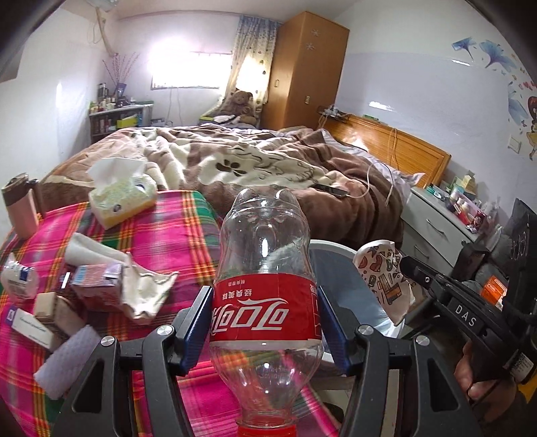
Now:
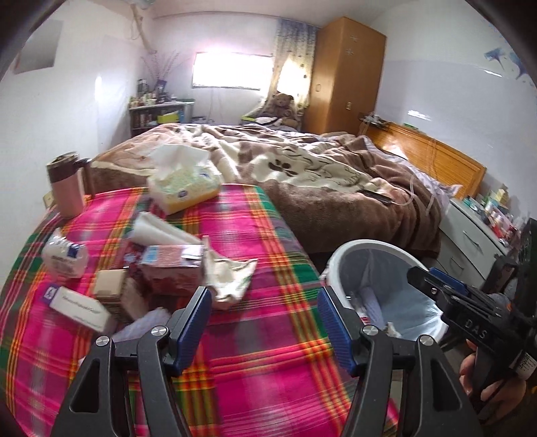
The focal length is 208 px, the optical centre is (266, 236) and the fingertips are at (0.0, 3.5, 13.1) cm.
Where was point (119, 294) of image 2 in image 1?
[52, 314]
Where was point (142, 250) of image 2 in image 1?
[74, 270]
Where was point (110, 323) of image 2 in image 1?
[55, 340]
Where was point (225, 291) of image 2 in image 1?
[141, 307]
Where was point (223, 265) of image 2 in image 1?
[146, 279]
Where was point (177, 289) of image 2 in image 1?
[105, 306]
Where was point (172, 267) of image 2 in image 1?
[95, 286]
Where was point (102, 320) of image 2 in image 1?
[48, 338]
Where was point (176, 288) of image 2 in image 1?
[104, 305]
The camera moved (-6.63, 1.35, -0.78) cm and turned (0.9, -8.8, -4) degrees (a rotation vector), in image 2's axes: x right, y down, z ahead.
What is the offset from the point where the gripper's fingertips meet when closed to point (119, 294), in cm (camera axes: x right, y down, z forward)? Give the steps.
Match in image 1: (52, 314)
Lens distortion: too large to triangulate
Depth by eye ≈ 14.1 cm
Right of the camera ≈ -12.7 cm
Down from the camera ≈ 5.0 cm
Offset = (right, down, depth) - fingertips = (-12.7, 5.0, 14.1) - (0.0, 3.5, 13.1) = (-12.7, 1.5, 1.0) cm
Would the fingertips close on that exact spot? no
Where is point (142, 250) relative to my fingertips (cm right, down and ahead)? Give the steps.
Match in image 1: (74, 270)
Lens distortion: too large to triangulate
Depth by eye ≈ 21.5 cm
Right of the camera ≈ -14.8 cm
Down from the camera ≈ 1.6 cm
Offset = (right, down, depth) - fingertips = (-14.8, 1.6, 21.5) - (0.0, 3.5, 13.1) = (-14.8, -1.9, 8.4) cm
Would the fingertips close on that exact spot? no
